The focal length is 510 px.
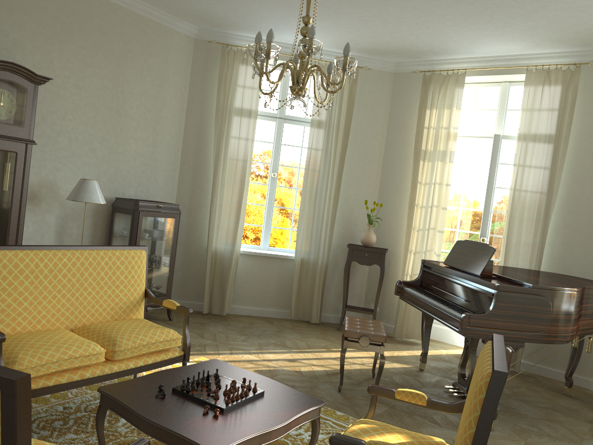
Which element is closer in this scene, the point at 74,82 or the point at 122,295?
the point at 122,295

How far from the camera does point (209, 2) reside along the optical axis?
5.54m

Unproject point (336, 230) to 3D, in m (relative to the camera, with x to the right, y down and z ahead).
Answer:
(0.55, 0.11, 7.00)

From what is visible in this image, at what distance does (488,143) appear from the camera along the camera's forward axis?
6526 mm

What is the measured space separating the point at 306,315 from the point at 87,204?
10.1ft

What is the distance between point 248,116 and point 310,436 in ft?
13.7

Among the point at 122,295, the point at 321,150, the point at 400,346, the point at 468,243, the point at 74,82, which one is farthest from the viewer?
the point at 321,150

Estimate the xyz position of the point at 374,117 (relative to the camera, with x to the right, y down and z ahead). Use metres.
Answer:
(1.06, -1.43, 6.98)

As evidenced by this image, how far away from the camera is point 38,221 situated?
206 inches

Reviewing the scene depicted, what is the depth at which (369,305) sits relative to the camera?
7069 mm

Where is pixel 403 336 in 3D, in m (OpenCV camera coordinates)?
(1.37, 1.45, 6.55)

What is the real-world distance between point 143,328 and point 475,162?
478 centimetres

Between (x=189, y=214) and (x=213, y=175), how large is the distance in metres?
0.64

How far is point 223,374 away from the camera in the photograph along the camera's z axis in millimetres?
3136

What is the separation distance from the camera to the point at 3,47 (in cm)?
478

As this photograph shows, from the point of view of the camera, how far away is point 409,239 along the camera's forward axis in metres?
6.63

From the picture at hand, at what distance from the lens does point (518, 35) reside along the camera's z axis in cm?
535

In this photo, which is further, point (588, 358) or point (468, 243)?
point (588, 358)

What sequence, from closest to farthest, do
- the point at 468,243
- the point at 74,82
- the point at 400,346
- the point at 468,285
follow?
1. the point at 468,285
2. the point at 468,243
3. the point at 74,82
4. the point at 400,346

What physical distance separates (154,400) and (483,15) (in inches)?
178

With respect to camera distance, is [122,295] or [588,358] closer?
[122,295]

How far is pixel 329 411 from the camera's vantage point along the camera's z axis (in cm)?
399

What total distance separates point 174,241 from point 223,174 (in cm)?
111
